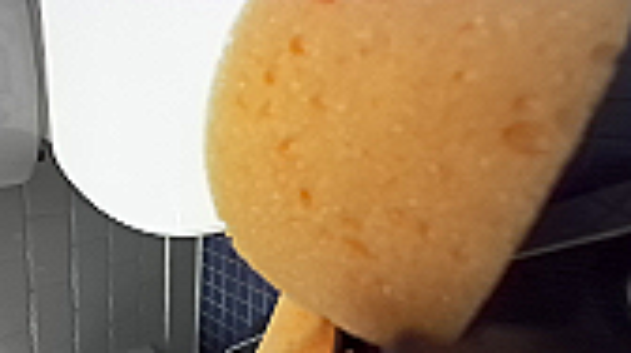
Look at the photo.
Does the spot at pixel x=69, y=234 fall at a range of less than 100cm from the camera?
=> Yes.
Camera-to-spot at pixel x=80, y=204 range (centimeters)? Tell me briefly.
=> About 74.4cm.
Is the spot at pixel x=16, y=148 less than 34cm from the camera?
=> No.
What distance separates the spot at pixel x=54, y=257 from the camera (centimeters)? Tell me briefly.
=> Close to 71.7cm.
For the spot at pixel x=20, y=178 and the spot at pixel x=227, y=317, which is farther from the camera? Tell me briefly.
=> That would be the spot at pixel x=227, y=317.
